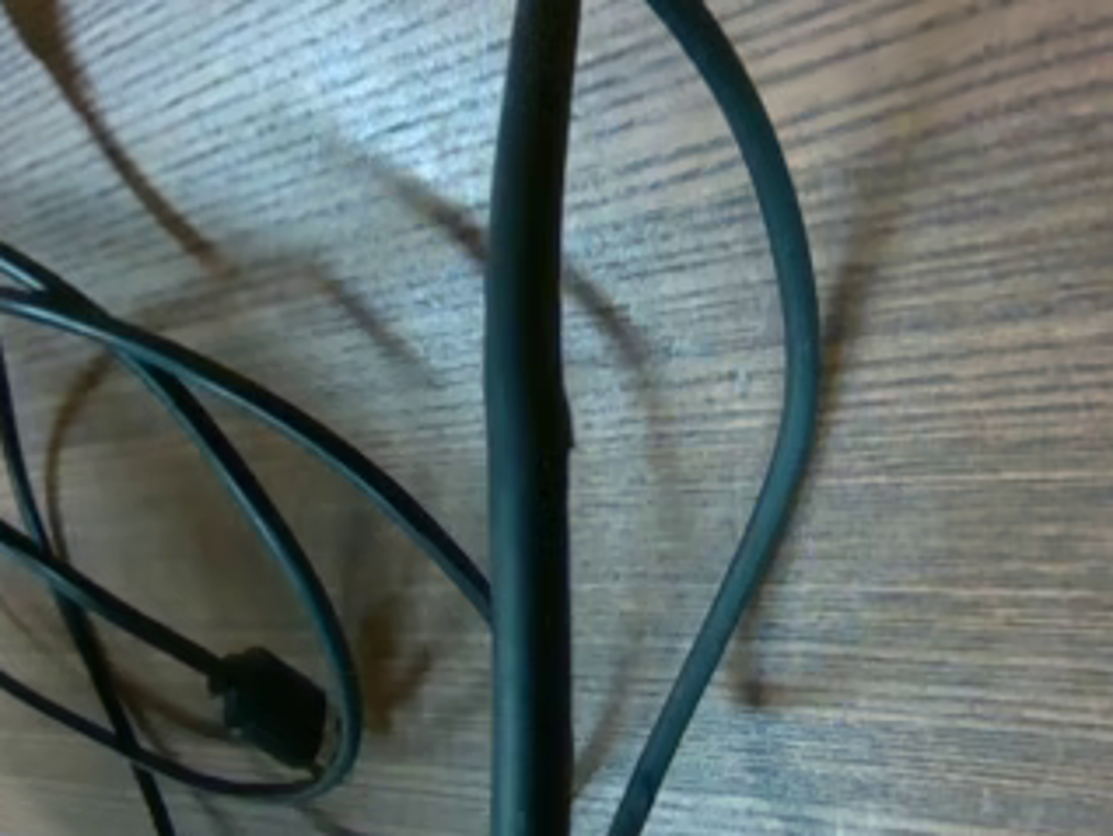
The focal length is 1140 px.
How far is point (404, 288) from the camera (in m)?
0.170
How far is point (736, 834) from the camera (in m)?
0.166
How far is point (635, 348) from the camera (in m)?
0.152
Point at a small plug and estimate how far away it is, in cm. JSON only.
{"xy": [274, 704], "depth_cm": 20.7}
